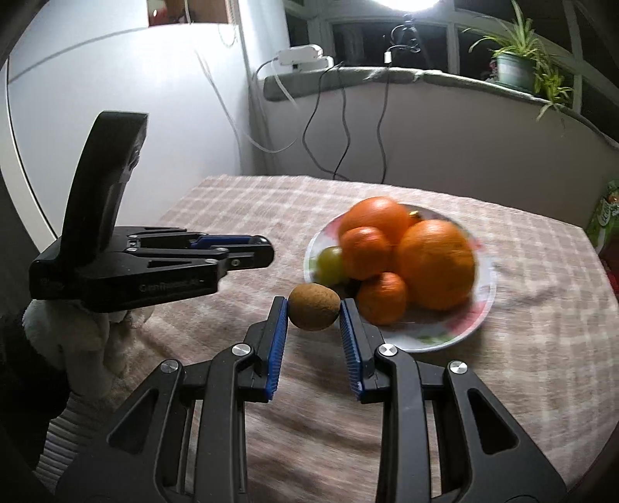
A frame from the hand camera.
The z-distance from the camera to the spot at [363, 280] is 17.3 cm.
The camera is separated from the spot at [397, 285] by 15.8 cm.
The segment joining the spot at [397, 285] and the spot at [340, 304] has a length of 6.1 cm.
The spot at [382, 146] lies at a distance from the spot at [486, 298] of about 51.2 cm.
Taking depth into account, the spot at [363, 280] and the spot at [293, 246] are 12.2 cm apart.
